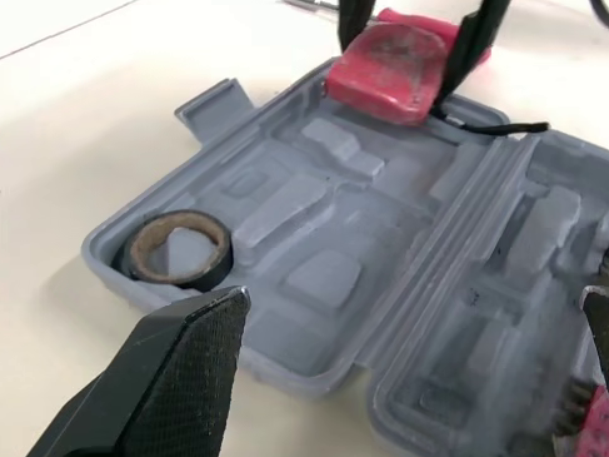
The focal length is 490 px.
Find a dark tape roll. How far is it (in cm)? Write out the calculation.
Pixel: (153, 233)
Opposite edges: (128, 240), (231, 256)
Apparent size = sqrt((231 - 128)^2 + (256 - 240)^2) = 104 px
Real size ≈ 4.5 cm
Distance from the camera = focal length * real size / apparent size = 490 * 4.5 / 104 = 21.2 cm
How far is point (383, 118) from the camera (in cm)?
26.9
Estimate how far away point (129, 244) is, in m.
0.204
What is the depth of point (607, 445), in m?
0.161
